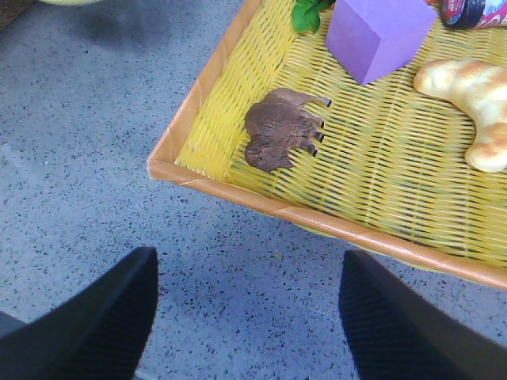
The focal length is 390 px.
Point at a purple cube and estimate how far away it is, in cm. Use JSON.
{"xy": [375, 36], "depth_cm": 31.4}
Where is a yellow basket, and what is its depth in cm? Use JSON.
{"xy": [390, 186], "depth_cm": 30.1}
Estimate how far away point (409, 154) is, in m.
0.319
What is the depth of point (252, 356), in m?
0.249
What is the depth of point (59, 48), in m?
0.374
